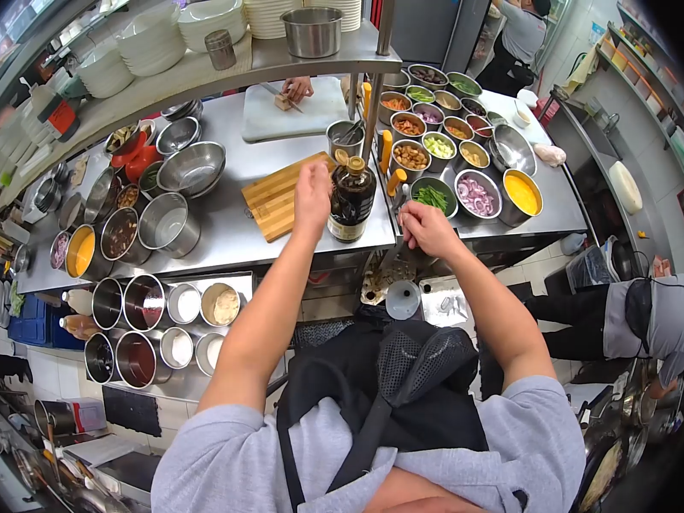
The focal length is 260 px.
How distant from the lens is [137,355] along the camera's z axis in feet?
2.20

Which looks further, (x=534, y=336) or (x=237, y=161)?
(x=237, y=161)

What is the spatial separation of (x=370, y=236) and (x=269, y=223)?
29.1 cm

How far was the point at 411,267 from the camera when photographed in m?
1.23

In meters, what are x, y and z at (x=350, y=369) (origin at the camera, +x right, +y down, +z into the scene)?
(0.013, 0.158, 0.345)

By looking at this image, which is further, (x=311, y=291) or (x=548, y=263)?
(x=548, y=263)

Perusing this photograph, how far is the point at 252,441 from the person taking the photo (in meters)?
0.18

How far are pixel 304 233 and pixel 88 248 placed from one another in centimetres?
88.7

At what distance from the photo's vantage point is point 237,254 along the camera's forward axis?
0.72m

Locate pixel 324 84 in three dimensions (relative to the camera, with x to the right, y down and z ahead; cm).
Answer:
(-5.8, -71.4, 91.8)

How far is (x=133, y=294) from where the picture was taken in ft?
2.13

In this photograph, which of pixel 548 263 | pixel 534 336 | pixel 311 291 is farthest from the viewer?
pixel 548 263

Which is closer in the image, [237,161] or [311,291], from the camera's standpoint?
[237,161]

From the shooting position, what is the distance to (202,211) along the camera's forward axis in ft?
2.43

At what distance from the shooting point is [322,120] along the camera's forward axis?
852mm

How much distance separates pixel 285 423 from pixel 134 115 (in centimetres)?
86.3

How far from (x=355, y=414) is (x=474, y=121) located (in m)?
1.10

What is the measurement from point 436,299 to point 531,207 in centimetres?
63.3

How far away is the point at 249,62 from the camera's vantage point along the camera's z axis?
0.40 m

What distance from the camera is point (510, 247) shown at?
63.89 inches

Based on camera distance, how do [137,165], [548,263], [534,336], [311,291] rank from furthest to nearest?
[548,263] > [311,291] > [137,165] > [534,336]

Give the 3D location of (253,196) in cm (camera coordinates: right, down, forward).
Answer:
(-26.2, -18.1, 73.8)

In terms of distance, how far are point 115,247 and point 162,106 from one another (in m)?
0.48
